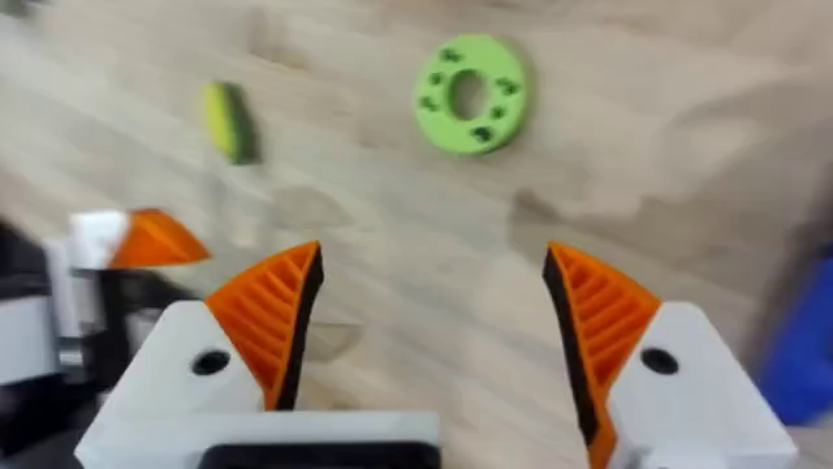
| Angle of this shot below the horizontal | 61 degrees |
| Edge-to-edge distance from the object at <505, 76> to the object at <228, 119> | 191 millimetres |
